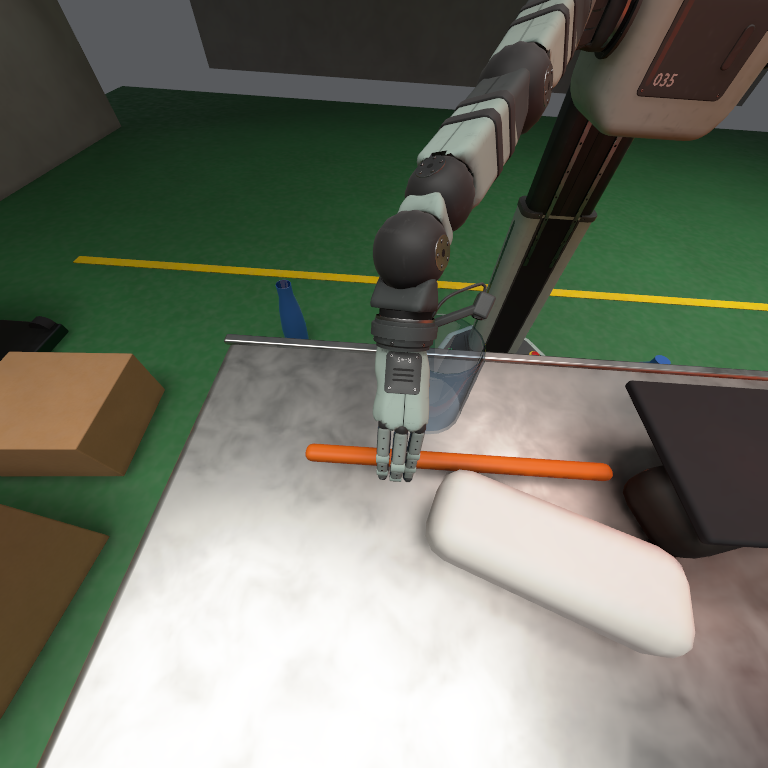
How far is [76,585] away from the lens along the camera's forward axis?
1.02m

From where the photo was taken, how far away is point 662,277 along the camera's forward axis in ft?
7.24

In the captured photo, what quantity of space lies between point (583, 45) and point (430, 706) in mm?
937

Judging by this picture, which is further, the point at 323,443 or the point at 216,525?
the point at 323,443

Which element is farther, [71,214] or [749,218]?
[749,218]

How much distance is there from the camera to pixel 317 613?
339mm

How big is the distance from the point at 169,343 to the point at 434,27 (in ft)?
19.90

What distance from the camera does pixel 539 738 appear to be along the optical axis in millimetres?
292

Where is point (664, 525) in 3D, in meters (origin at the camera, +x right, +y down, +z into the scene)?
(0.317, 0.160, 0.357)

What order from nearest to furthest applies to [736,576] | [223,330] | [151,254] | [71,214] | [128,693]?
[128,693]
[736,576]
[223,330]
[151,254]
[71,214]

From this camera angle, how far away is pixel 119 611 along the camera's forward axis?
0.33m

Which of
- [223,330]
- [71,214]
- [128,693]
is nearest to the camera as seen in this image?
[128,693]

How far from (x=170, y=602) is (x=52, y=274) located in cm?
259.0

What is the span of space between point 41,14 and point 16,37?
39.6 cm

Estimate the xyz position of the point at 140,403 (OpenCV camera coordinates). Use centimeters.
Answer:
(-102.7, 8.2, 133.2)

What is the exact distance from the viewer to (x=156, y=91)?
422.7cm

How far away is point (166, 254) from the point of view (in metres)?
2.12

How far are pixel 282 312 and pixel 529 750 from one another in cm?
152.2

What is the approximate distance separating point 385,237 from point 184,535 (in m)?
0.40

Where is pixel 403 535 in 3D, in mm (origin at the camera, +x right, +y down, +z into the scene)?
(24, 186, 387)

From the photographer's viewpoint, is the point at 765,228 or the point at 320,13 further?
the point at 320,13

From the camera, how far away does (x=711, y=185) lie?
3.18 metres

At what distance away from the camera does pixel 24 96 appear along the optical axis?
99.80 inches
